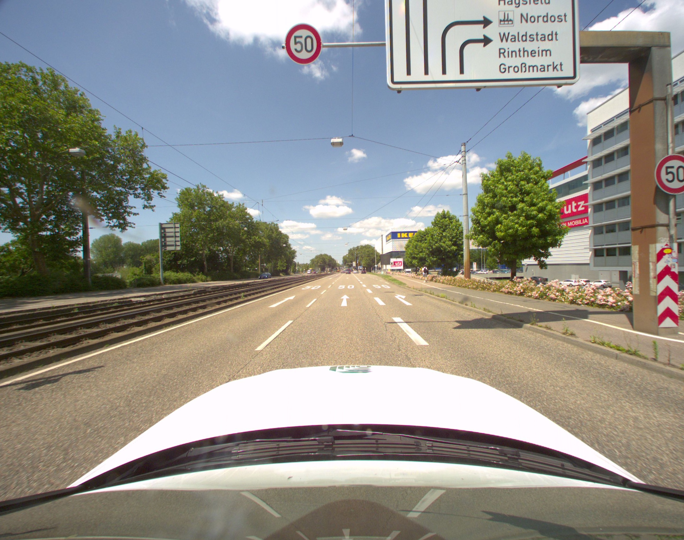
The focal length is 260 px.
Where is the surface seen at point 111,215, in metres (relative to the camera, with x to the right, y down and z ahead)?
(-18.65, -4.16, 20.30)

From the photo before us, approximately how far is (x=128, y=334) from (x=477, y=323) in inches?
392

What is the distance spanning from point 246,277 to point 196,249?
1753 cm

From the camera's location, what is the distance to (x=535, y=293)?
10762 millimetres

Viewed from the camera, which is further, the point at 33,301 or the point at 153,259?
the point at 153,259

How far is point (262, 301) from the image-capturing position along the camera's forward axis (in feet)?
45.3

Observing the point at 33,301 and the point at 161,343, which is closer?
the point at 161,343

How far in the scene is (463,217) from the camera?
68.9ft

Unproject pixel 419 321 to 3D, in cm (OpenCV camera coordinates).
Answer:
(219, 157, 769)

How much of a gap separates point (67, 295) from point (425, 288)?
2805 cm

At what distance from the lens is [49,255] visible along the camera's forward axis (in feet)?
64.8

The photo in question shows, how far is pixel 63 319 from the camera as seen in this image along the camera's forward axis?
389 inches

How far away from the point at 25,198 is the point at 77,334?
81.7ft

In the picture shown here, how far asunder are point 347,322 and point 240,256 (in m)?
64.6

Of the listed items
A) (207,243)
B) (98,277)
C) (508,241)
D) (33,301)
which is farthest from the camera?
(207,243)

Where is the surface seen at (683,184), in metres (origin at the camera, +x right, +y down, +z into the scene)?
(6.33, -1.55, 4.81)

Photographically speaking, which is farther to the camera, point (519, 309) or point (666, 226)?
point (666, 226)

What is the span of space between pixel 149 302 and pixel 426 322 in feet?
51.5

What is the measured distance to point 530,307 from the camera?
8758mm

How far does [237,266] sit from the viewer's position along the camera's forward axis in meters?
56.8

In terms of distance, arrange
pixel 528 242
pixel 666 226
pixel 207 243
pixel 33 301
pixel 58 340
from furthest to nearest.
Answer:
pixel 207 243, pixel 666 226, pixel 33 301, pixel 528 242, pixel 58 340

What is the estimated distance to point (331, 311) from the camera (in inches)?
397

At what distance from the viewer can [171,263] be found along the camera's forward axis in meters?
41.3
